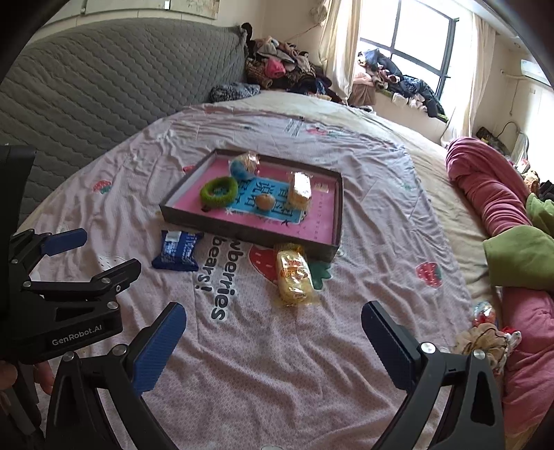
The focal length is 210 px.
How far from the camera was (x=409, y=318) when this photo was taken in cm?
24.4

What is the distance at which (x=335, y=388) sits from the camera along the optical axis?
185mm

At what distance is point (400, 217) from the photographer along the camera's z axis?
0.408 m

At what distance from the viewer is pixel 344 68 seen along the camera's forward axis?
5.497 feet

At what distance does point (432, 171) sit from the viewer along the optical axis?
66.9 centimetres

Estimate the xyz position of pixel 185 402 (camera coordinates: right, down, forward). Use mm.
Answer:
(-90, 162, 155)

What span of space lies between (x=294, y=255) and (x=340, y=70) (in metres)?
2.459

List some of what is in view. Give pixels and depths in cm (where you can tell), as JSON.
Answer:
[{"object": "green ring", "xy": [219, 192]}, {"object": "yellow wrapped cake", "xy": [293, 277], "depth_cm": 25.9}, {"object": "dark tray", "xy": [242, 234], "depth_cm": 32.2}, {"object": "small orange fruit", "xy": [265, 201], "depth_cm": 35.6}, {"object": "blue snack packet", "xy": [178, 250], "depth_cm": 28.4}, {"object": "window", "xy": [424, 29]}]

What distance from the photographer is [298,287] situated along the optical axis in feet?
0.815

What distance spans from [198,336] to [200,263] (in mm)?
116

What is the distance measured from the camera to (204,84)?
3.086ft

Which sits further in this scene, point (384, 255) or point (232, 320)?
point (384, 255)

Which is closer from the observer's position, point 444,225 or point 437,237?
point 437,237

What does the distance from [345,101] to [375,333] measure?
231.7cm

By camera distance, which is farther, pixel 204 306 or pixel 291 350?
pixel 204 306

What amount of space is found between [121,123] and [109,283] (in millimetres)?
817

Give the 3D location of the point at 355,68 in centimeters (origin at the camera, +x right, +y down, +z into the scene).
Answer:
(93.8, -202.3, 171.8)

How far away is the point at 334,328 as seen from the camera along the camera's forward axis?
0.234 m
